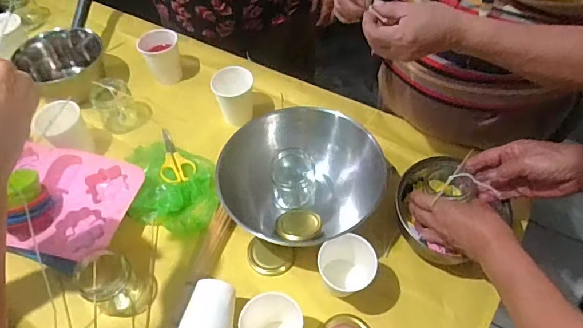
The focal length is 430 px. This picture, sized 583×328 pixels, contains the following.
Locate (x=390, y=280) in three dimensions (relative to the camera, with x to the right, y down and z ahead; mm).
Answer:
(139, 164, 602)

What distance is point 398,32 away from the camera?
19.79 inches

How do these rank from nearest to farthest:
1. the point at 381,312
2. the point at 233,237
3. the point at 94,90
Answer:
the point at 381,312 < the point at 233,237 < the point at 94,90

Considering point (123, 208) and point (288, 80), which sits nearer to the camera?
point (123, 208)

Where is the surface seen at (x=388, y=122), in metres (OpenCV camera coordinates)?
(0.168, -0.072, 0.753)

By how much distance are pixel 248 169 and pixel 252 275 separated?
0.513 feet

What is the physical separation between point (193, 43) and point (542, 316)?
752mm

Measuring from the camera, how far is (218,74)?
0.730 metres

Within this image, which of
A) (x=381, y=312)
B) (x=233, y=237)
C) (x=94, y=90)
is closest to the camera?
(x=381, y=312)

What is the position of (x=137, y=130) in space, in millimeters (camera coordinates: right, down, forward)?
(-278, -59, 785)

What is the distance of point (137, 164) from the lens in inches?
27.93

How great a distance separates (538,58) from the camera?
0.482m

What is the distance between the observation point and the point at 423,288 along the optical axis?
1.937 ft

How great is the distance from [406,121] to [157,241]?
45.3 cm

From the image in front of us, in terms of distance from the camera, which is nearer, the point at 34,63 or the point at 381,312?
the point at 381,312

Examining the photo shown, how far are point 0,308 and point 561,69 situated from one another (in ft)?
1.917

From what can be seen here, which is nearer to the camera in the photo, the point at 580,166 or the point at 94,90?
the point at 580,166

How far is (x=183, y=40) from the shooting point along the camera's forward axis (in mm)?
883

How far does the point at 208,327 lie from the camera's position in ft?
1.728

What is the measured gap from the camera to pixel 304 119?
0.624 metres

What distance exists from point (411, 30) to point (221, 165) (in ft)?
1.057

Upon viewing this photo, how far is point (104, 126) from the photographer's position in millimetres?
782

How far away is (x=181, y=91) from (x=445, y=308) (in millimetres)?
589
